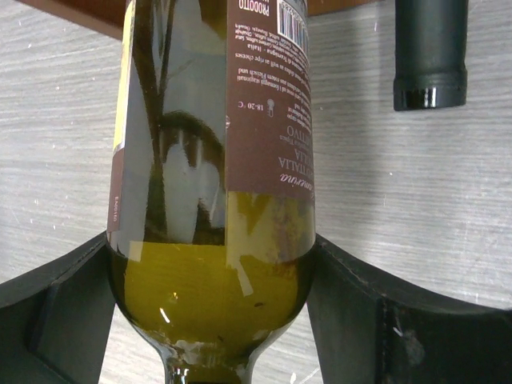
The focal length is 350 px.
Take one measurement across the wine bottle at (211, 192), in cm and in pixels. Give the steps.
Physical size ≈ 6.6 cm
Opposite edges: (110, 192), (313, 192)
Apparent size = 313 - 110 = 203 px
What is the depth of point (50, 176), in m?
0.329
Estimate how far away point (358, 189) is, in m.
0.207
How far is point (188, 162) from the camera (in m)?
0.100
